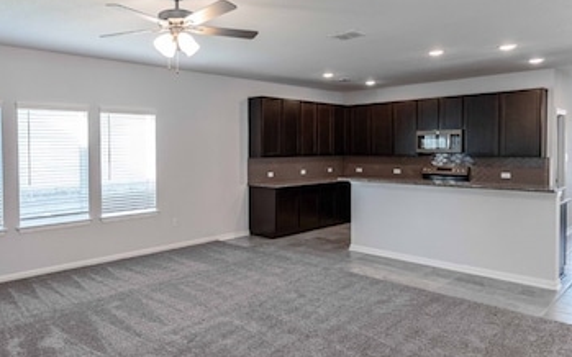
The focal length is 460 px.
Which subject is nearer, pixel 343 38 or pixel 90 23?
pixel 90 23

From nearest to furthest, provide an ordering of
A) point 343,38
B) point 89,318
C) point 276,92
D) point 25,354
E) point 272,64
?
point 25,354 → point 89,318 → point 343,38 → point 272,64 → point 276,92

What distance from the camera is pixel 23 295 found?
164 inches

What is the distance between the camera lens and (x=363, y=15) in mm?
4242

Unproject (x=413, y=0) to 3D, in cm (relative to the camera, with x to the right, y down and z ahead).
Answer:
(97, -142, 390)

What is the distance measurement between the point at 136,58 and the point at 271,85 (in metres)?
3.13

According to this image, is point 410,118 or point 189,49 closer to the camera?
point 189,49

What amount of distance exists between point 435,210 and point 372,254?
1.02m

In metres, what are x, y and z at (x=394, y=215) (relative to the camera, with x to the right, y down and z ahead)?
(1.36, 0.49, 6.49)

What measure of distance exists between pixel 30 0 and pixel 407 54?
4486mm

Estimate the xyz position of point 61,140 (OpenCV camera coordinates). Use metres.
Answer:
(-2.73, -0.47, 5.11)

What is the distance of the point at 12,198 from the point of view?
182 inches

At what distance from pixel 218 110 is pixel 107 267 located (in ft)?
10.1

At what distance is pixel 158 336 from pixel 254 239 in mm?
3920

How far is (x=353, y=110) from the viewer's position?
956 centimetres

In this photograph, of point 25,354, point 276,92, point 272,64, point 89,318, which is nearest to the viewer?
point 25,354

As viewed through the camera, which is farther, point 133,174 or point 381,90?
point 381,90

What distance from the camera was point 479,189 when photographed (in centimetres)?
582

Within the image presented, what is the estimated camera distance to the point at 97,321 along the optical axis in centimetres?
367

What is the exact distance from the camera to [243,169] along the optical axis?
7739 millimetres

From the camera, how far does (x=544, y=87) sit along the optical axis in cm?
763

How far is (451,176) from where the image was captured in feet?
27.6

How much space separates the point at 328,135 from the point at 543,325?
551 centimetres
